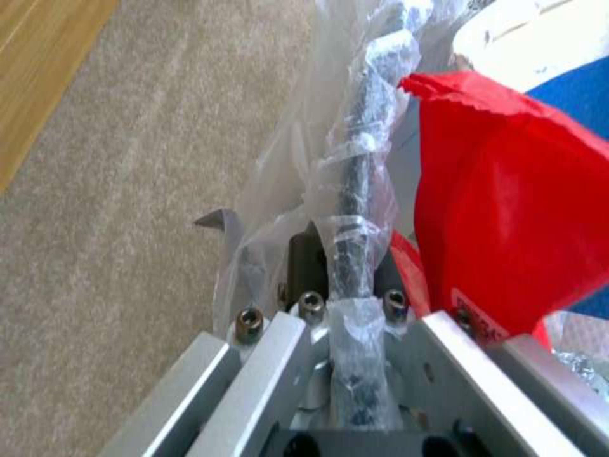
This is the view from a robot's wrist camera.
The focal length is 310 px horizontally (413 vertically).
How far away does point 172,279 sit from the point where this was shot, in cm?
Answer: 37.9 centimetres.
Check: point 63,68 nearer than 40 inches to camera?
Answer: Yep.
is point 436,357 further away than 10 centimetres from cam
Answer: Nope.
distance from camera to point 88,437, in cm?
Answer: 31.9 centimetres.
